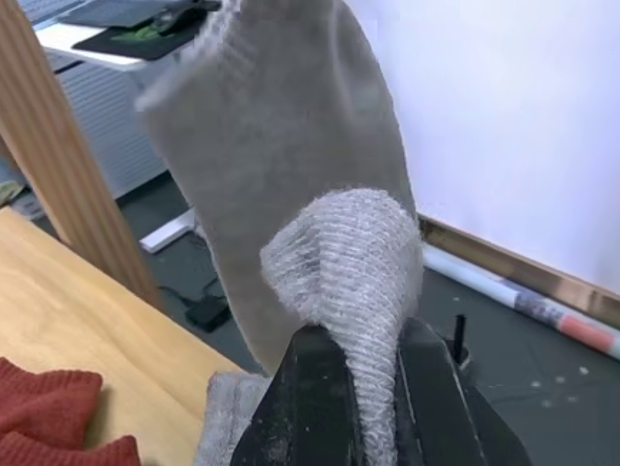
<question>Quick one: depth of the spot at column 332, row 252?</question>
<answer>8.6 cm</answer>
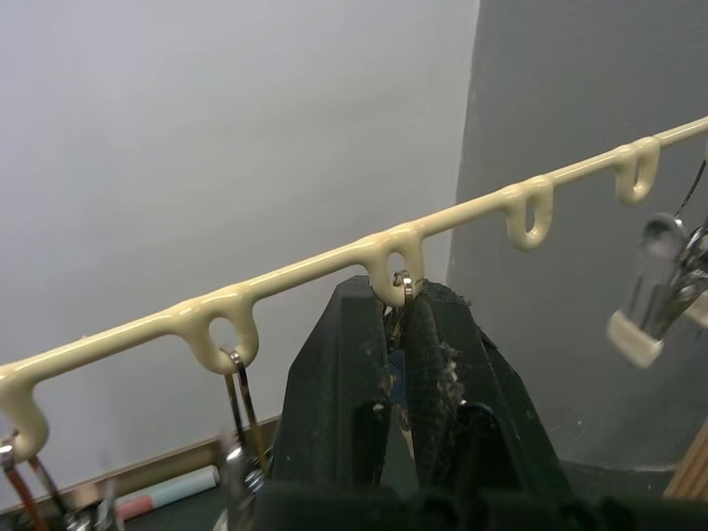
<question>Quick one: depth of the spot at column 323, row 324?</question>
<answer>7.8 cm</answer>
